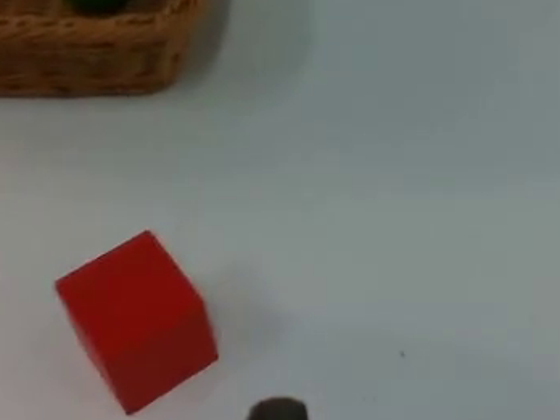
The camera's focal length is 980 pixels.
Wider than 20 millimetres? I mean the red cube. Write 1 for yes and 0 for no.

1

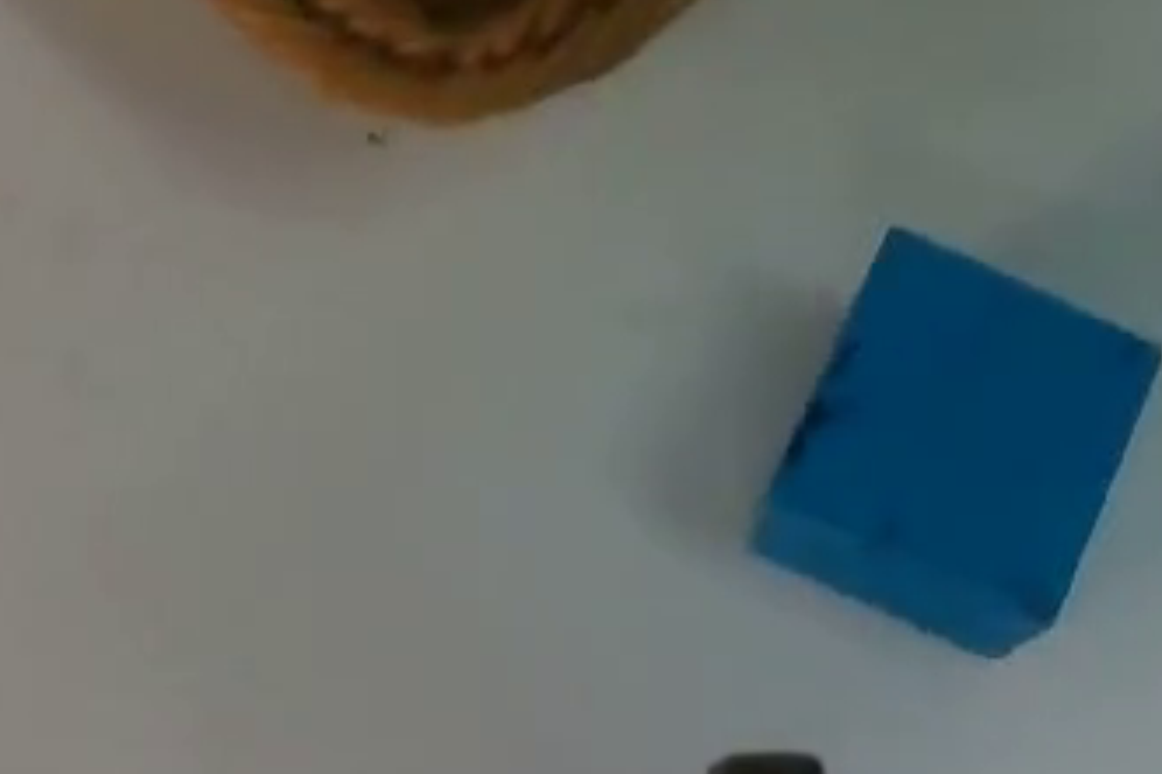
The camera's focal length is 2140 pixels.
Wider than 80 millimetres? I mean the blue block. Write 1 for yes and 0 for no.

0

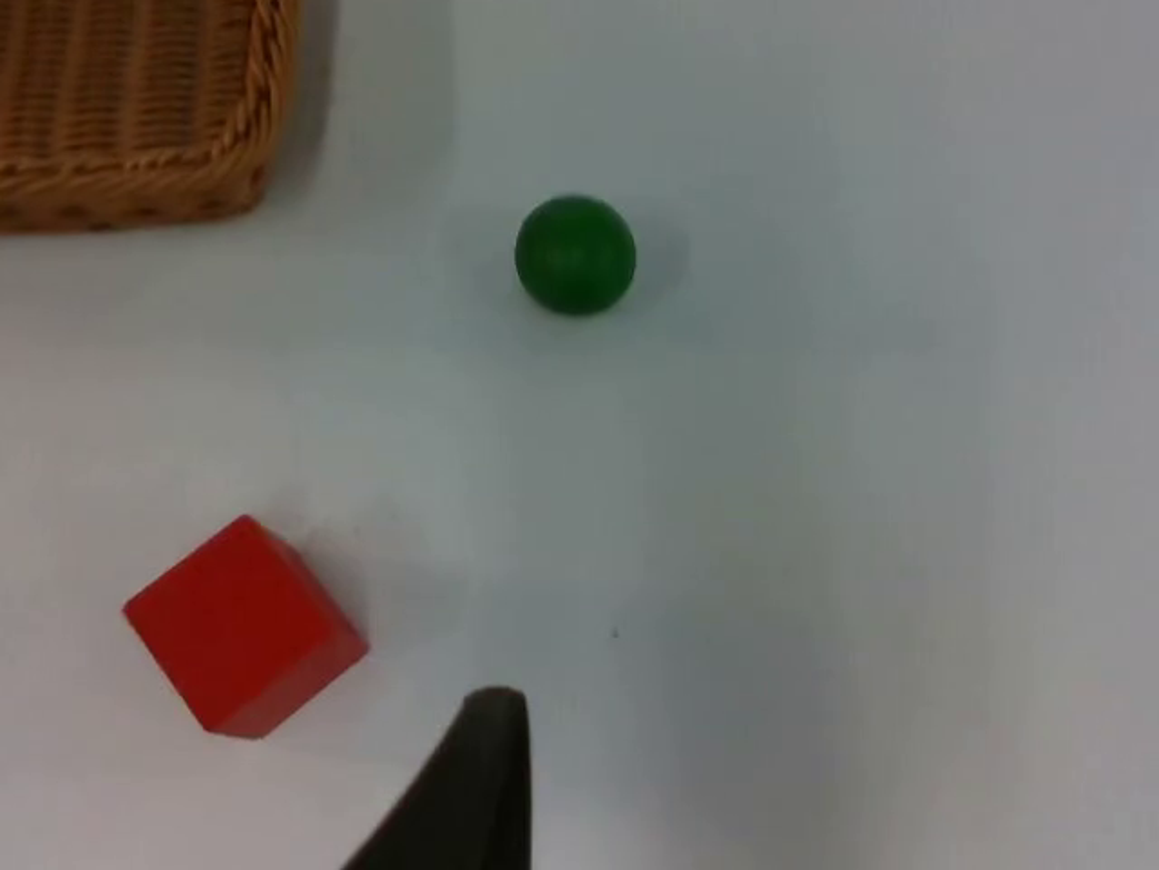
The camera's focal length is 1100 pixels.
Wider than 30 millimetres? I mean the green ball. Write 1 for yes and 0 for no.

1

